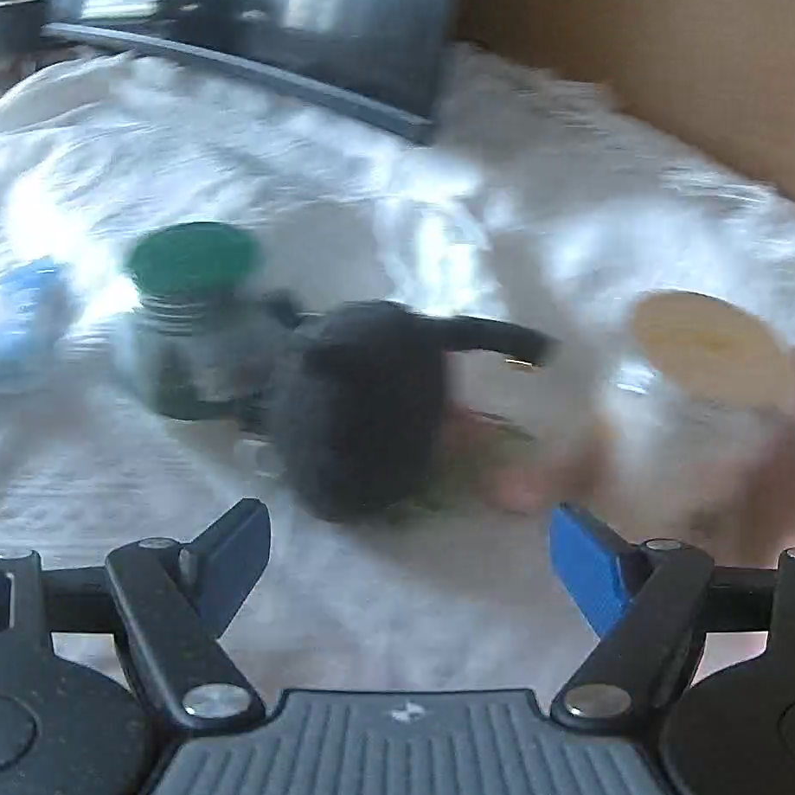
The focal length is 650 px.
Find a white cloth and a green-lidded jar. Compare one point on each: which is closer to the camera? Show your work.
White cloth: at (546, 210), depth ≈ 40.9 cm
Green-lidded jar: at (200, 347), depth ≈ 26.8 cm
Depths: 26.8 < 40.9
Closer: green-lidded jar
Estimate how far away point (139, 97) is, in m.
0.538
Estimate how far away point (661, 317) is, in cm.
23.5
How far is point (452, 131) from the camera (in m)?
0.442
